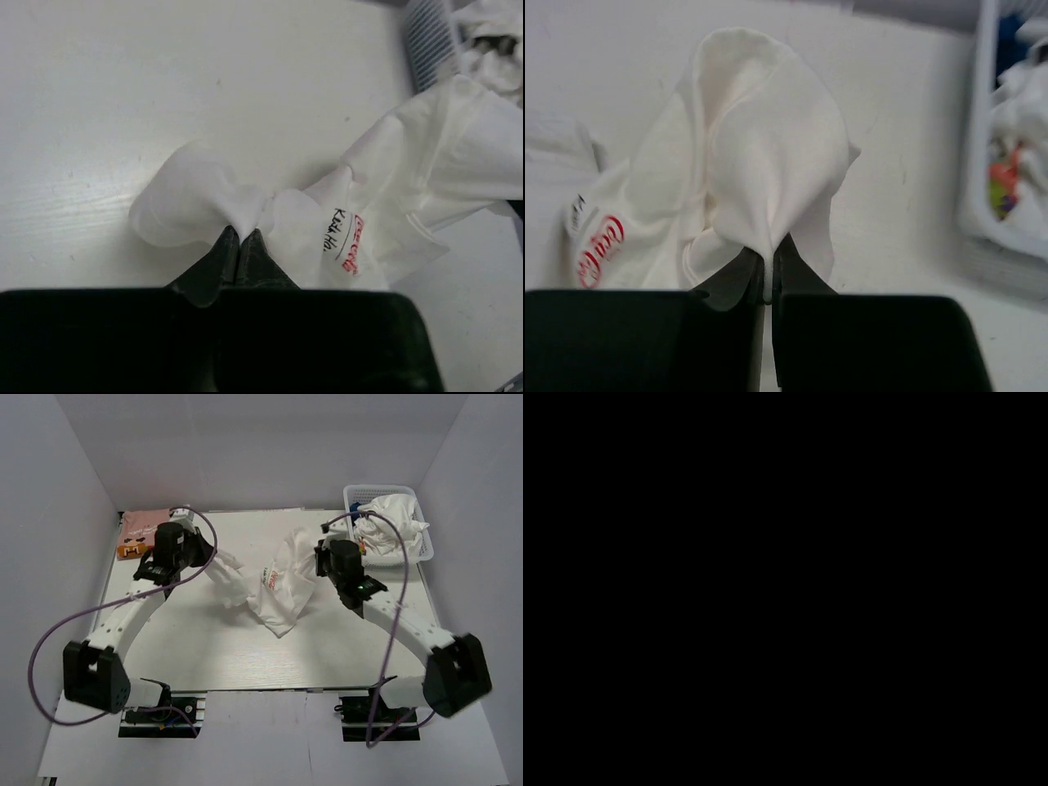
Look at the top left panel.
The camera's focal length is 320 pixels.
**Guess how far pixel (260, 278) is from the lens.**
About 3.4 in.

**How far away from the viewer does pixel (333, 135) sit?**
About 18.5 in.

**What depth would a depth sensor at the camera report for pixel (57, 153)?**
About 12.2 in.

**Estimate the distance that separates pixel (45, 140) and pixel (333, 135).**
About 14.1 in.

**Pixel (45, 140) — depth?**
About 12.1 in.

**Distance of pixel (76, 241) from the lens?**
About 12.0 in.

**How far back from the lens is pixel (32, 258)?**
About 11.3 in.

